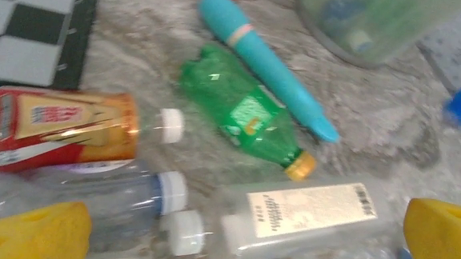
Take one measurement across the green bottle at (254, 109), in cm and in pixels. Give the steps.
Real size ≈ 5.7 cm
Edges: (228, 136), (271, 94)
Apparent size = √((271 − 228)² + (136 − 94)²) = 60 px
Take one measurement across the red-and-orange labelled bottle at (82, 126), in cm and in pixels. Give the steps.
Real size ≈ 5.1 cm
Edges: (80, 162), (84, 91)
Apparent size = √((84 − 80)² + (162 − 91)²) = 71 px
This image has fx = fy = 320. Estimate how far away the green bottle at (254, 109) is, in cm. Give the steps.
Distance = focal length × real size / apparent size = 320 × 5.7 / 60 = 30.4 cm
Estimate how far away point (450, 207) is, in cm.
8.2
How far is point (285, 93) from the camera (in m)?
0.370
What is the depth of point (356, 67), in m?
0.513
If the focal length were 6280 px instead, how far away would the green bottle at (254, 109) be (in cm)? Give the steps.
Distance = focal length × real size / apparent size = 6280 × 5.7 / 60 = 596.6 cm
